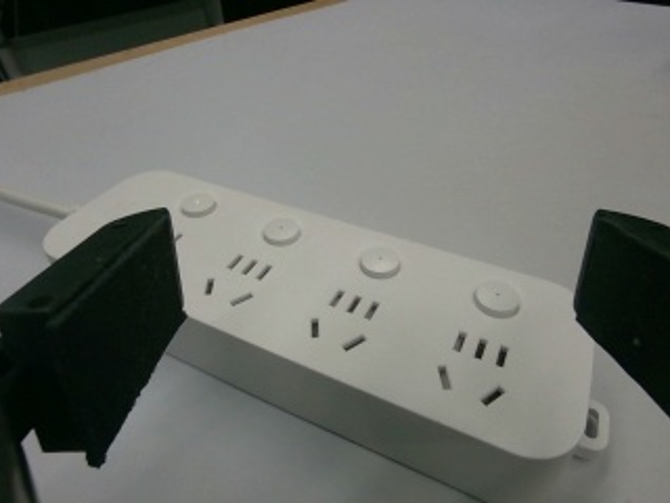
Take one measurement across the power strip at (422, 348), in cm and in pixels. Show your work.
Real span ≈ 21.6 cm
Endpoints: (95, 199), (606, 432)
Span in the image = √((606 - 95)² + (432 - 199)²) = 562 px
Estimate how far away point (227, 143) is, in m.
0.310
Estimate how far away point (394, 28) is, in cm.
51.9
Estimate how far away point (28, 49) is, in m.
1.438
